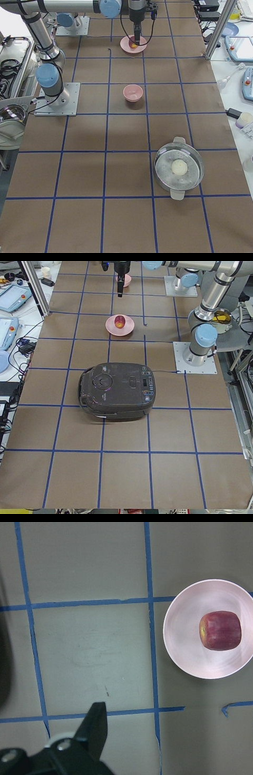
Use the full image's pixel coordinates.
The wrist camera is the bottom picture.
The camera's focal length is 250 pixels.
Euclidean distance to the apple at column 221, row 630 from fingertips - 29.3 centimeters
